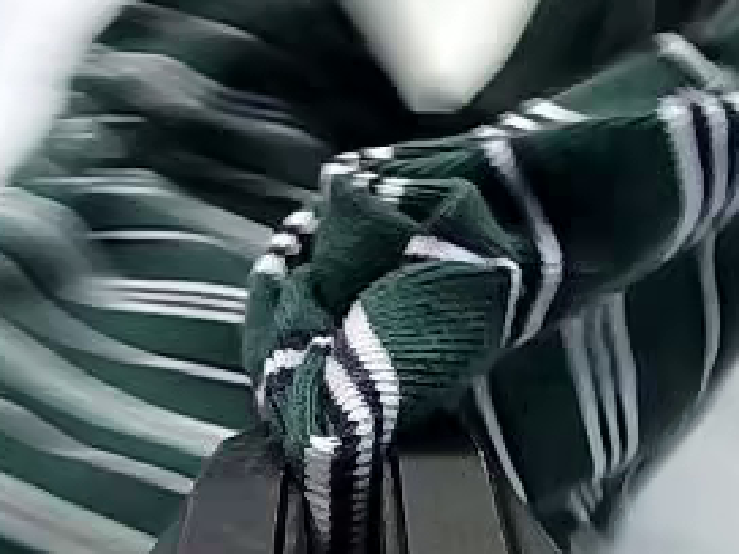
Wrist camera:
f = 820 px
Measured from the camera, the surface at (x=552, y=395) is 0.115 meters away.
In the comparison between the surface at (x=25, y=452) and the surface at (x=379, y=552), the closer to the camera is the surface at (x=379, y=552).
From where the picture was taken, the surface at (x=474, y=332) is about 0.083 meters away.
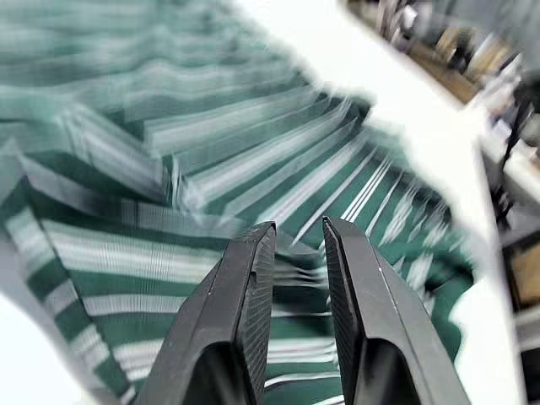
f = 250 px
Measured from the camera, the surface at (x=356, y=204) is 0.249 meters away.
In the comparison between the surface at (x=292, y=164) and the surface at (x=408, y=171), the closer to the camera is the surface at (x=292, y=164).
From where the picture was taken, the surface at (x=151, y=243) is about 0.136 meters away.
